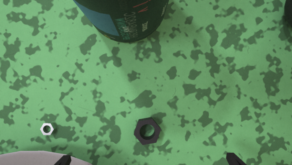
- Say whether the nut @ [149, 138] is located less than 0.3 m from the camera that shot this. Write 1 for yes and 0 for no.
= 1
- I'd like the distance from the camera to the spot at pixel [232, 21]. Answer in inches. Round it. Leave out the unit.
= 7
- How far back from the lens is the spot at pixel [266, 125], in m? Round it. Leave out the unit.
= 0.17
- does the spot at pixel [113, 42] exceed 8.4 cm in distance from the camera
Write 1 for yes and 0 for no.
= 1
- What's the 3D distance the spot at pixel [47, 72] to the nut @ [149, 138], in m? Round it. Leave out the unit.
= 0.10
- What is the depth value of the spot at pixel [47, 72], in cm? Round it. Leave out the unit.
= 17
